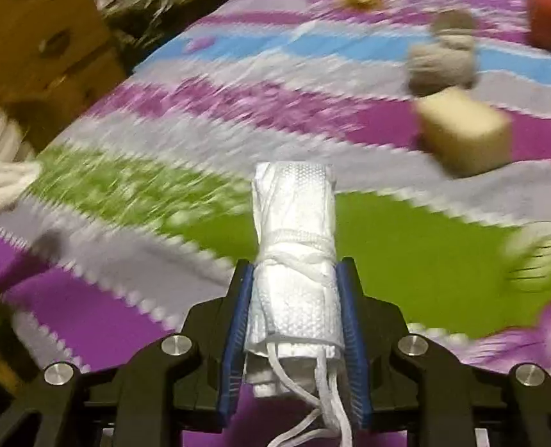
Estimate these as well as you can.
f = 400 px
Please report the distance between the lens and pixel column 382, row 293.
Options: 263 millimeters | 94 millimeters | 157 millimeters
157 millimeters
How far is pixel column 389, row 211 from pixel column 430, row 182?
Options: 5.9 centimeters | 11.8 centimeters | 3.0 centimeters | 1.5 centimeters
3.0 centimeters
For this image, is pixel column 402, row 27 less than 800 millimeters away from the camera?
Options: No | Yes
Yes
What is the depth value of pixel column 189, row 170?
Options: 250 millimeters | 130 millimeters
250 millimeters
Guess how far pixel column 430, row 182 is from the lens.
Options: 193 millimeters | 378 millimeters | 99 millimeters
193 millimeters
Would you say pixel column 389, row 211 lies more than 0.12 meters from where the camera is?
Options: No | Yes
Yes
